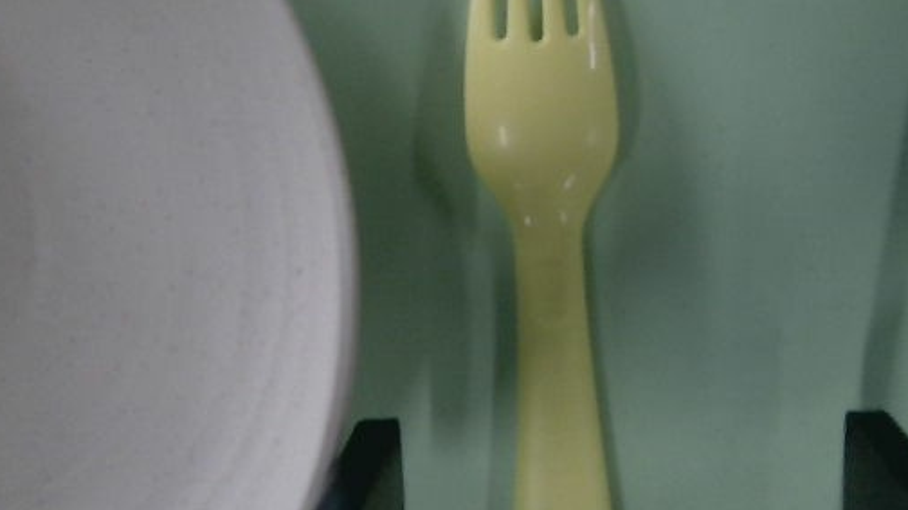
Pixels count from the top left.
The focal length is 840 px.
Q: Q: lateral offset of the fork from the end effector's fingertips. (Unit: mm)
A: Left: 15 millimetres
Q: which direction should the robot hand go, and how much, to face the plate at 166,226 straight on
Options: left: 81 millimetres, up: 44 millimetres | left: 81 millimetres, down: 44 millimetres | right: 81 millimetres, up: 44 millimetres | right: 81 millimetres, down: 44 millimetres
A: left: 81 millimetres, up: 44 millimetres
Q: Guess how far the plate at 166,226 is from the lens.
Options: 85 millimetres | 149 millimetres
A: 149 millimetres
